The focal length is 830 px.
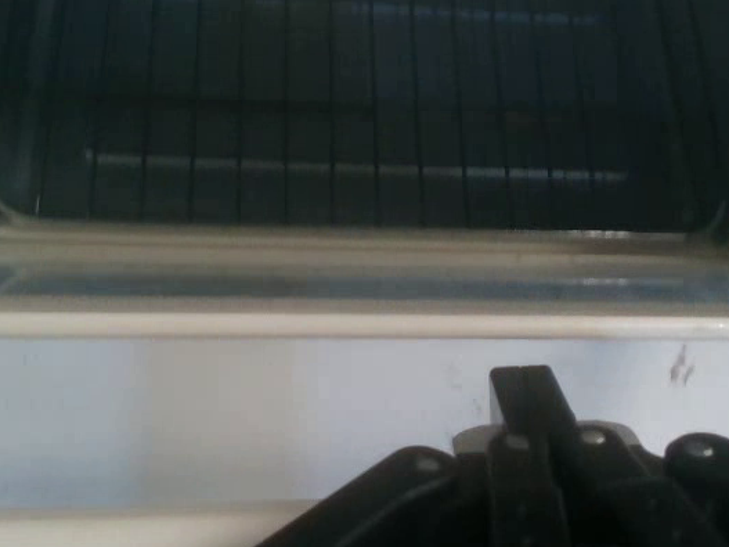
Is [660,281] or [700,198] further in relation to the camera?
[700,198]

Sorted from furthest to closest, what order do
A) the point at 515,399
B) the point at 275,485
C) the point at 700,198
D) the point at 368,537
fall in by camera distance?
the point at 700,198 > the point at 275,485 > the point at 515,399 > the point at 368,537

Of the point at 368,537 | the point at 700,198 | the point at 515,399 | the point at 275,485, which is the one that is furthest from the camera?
the point at 700,198

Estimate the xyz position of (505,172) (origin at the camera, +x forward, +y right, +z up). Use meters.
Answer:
(0.475, 0.080, 0.057)

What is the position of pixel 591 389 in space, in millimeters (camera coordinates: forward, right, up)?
(452, 123, -63)

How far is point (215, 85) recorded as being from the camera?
47.0 cm

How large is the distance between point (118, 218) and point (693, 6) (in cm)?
34.7

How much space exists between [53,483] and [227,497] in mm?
82

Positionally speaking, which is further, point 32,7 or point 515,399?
point 32,7

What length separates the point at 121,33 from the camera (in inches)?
18.65

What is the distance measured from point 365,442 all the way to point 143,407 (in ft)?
0.37

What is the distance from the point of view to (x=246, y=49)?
0.48 meters

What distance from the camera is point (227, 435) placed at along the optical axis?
0.42m

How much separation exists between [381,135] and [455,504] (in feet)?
1.19

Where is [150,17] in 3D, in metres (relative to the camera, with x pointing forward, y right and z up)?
(0.480, -0.121, 0.145)

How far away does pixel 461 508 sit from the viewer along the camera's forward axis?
0.427 ft

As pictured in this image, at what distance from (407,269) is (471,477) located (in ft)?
0.94

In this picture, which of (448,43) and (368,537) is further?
(448,43)

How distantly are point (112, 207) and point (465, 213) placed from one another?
189mm

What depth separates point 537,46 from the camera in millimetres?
504

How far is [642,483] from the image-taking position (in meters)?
0.12

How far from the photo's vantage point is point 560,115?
1.605ft

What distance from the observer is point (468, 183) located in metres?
0.47
